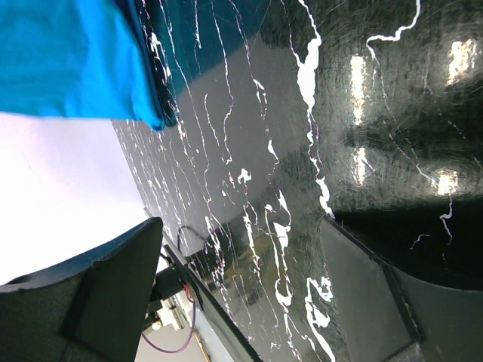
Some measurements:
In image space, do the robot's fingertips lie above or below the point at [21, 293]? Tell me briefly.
In the image, the robot's fingertips are above the point at [21, 293].
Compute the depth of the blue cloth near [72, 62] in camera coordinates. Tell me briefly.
0.286 m.
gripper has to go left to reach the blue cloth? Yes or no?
yes
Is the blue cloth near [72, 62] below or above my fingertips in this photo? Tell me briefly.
In the photo, the blue cloth near [72, 62] is above the fingertips.
